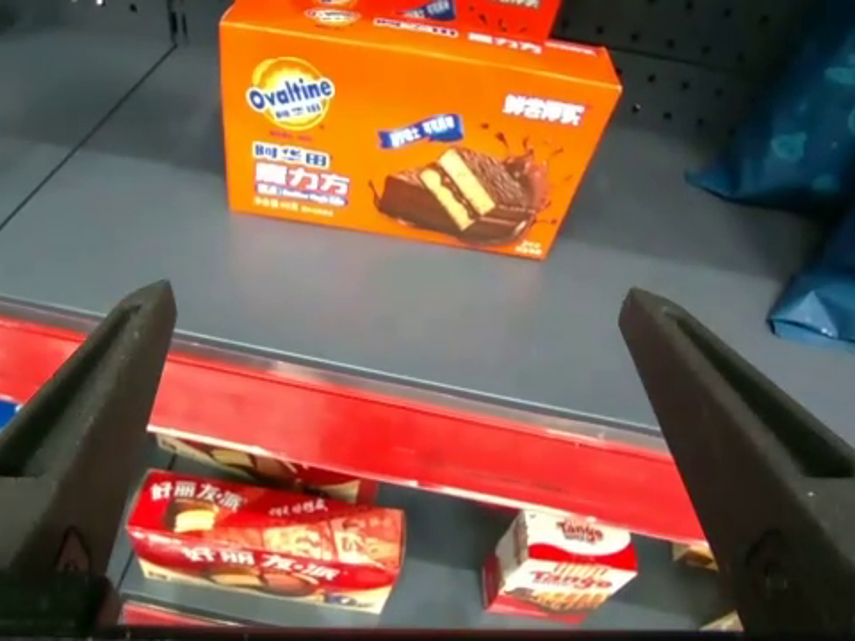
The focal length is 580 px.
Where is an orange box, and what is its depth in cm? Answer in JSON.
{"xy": [417, 127], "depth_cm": 26.8}
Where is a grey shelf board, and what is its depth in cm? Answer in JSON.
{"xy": [467, 323], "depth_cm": 28.1}
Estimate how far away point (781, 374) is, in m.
0.29
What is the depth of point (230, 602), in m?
0.57
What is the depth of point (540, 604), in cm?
57.5
